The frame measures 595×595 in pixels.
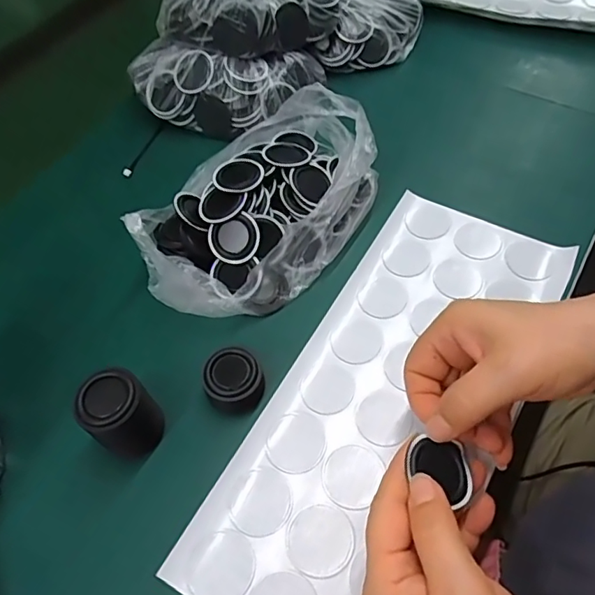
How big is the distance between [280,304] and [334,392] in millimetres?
79

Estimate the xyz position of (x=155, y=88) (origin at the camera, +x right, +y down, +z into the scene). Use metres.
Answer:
(-0.129, -0.189, 0.470)

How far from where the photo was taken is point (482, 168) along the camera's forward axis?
1.455 ft

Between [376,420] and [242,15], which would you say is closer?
[376,420]

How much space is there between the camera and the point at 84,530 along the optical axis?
0.309m

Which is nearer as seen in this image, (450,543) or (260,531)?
(450,543)

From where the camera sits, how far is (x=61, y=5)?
89.9 cm

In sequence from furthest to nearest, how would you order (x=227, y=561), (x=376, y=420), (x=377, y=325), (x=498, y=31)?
(x=498, y=31), (x=377, y=325), (x=376, y=420), (x=227, y=561)

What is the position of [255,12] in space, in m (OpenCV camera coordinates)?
(-0.035, -0.242, 0.442)

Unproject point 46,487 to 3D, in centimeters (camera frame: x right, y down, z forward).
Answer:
(-15.7, 11.9, 32.5)

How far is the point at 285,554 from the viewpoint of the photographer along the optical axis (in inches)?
11.68

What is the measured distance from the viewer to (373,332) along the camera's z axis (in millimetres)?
367

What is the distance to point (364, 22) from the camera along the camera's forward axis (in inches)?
19.72

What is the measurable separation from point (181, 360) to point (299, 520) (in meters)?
0.135

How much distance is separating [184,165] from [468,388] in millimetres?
334

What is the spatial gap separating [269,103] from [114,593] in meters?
0.391

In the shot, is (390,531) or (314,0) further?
(314,0)

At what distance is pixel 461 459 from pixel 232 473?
140 millimetres

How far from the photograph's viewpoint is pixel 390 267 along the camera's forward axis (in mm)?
396

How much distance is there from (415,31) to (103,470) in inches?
19.52

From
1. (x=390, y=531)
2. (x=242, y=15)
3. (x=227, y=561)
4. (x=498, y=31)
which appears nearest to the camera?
(x=390, y=531)

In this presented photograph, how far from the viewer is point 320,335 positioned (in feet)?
1.202

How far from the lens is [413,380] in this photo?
0.953 feet
